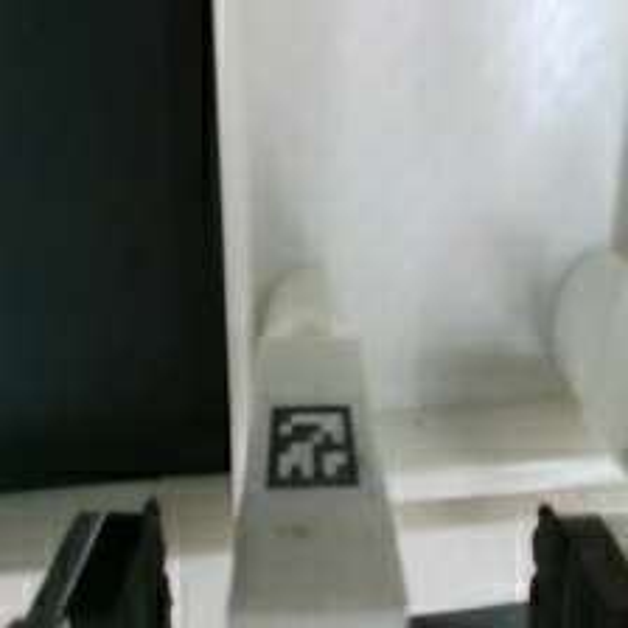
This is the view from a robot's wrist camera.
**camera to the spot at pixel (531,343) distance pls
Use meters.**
about 0.182m

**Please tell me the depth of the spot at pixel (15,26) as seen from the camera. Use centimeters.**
about 14.7cm

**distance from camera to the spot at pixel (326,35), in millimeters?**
about 154mm

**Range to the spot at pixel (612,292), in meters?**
about 0.159m

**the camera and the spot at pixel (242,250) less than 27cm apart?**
yes

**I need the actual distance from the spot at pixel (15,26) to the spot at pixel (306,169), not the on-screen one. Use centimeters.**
about 10.1cm

